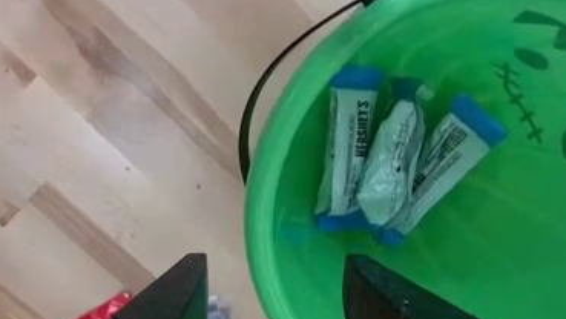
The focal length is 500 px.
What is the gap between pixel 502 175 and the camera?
11.04 inches

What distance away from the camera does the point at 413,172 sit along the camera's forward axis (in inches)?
10.83

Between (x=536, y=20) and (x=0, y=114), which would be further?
(x=0, y=114)

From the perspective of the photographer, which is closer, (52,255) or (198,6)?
(198,6)

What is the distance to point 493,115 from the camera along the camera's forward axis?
0.277 meters

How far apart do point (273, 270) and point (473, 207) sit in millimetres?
161

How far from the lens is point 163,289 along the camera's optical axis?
0.084 m

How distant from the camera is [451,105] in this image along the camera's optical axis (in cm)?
28.0

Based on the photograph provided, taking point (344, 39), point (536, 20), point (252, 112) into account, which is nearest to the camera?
point (344, 39)

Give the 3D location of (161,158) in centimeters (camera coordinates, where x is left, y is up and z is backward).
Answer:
(7.2, 0.0, -29.3)

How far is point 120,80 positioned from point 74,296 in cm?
14.1

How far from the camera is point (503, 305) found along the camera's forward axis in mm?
238

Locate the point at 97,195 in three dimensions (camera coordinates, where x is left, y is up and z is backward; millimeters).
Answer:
(113, -22, -294)

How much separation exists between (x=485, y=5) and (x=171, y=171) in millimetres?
187

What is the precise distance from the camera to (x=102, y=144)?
0.947 ft

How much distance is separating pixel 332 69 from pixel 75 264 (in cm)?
22.5

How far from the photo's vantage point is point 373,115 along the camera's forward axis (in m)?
0.283

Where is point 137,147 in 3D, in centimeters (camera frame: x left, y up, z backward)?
(8.6, 0.7, -29.1)

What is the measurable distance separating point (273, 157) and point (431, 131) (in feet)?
0.486

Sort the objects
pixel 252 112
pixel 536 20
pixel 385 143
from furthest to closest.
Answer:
pixel 252 112 → pixel 385 143 → pixel 536 20

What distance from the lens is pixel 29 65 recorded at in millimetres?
277

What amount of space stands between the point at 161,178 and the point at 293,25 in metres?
0.116
